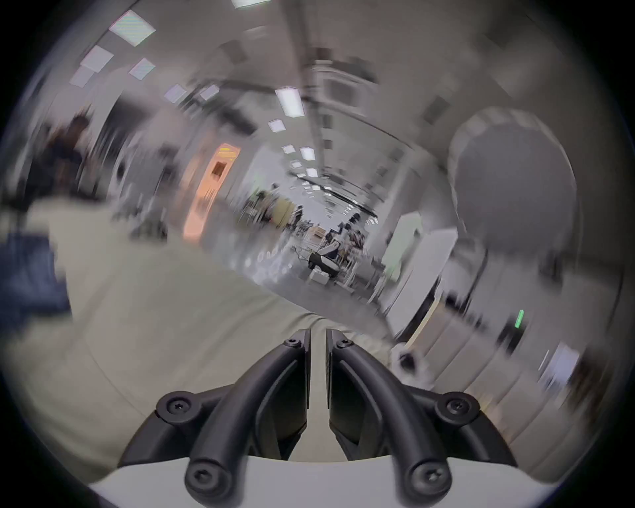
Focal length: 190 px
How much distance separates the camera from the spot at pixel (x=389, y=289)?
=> about 149.5 inches
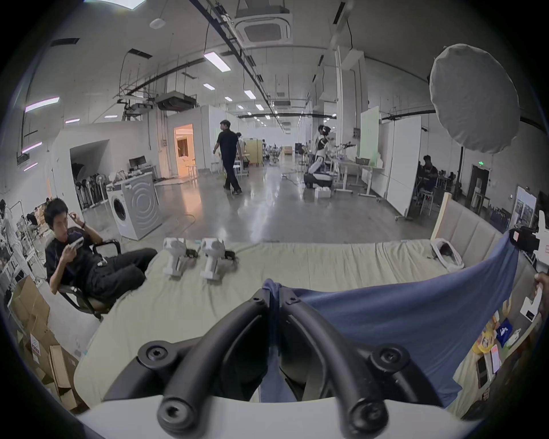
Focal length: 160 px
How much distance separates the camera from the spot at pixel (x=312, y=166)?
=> about 147.2 inches
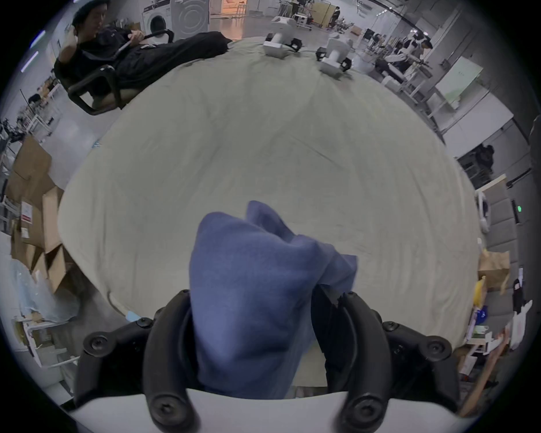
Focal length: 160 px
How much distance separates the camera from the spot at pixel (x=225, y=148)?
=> about 8.7 inches
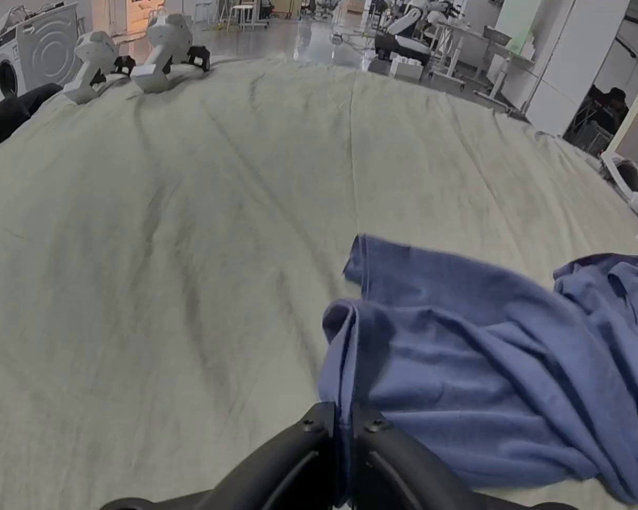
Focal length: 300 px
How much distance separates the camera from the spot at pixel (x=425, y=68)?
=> about 114.8 inches
